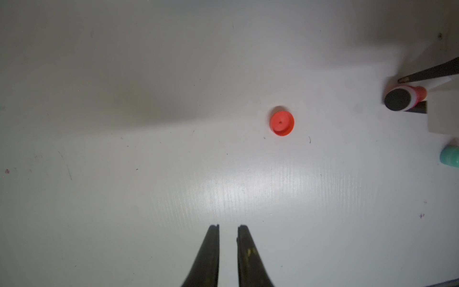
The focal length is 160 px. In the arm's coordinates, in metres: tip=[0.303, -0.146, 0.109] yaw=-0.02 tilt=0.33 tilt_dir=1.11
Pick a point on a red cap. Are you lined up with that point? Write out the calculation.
Red cap: pixel (282, 121)
Spot straight below the gripper: (217, 173)
Error right in the image ≈ 0.076 m
Error up in the image ≈ 0.058 m
Image right, in the arm's axes = (cos(yaw), sin(yaw)) = (cos(-0.02), sin(-0.02)) = (1.000, -0.020)
Image up, in the arm's axes = (-sin(yaw), cos(yaw)) = (0.020, 1.000)
Move = error right × image right + error up × image up = 0.076 × (1.000, -0.020) + 0.058 × (0.020, 1.000) = (0.077, 0.056) m
Target = tip + move = (0.303, -0.146) + (0.077, 0.056) = (0.380, -0.090) m
Distance to move = √(0.077² + 0.056²) = 0.095 m
Lined up (within 0.02 m)? 0.095 ≥ 0.02, so no
